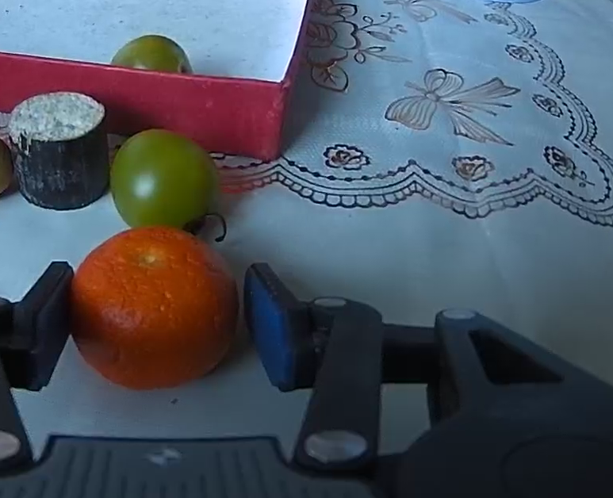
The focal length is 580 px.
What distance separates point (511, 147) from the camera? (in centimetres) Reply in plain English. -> In this image, the depth of point (511, 147) is roughly 24.6 centimetres.
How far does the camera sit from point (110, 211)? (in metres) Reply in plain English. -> The depth of point (110, 211) is 0.191 metres.
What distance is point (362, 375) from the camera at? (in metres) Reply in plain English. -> In camera coordinates, point (362, 375) has a depth of 0.079 metres.
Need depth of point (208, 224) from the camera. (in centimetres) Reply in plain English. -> From where the picture was taken, point (208, 224) is about 19.4 centimetres away.
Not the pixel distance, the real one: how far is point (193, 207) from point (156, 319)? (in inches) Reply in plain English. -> The segment joining point (193, 207) and point (156, 319) has a length of 2.3 inches.
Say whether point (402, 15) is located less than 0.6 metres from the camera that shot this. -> yes
